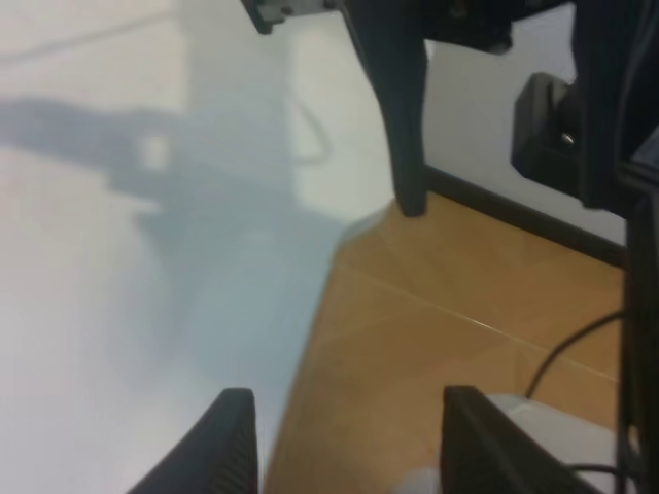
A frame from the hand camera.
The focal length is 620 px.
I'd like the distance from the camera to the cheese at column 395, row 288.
I'd need a view that shows the cheese, and this one doesn't.
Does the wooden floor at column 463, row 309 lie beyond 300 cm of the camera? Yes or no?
No.
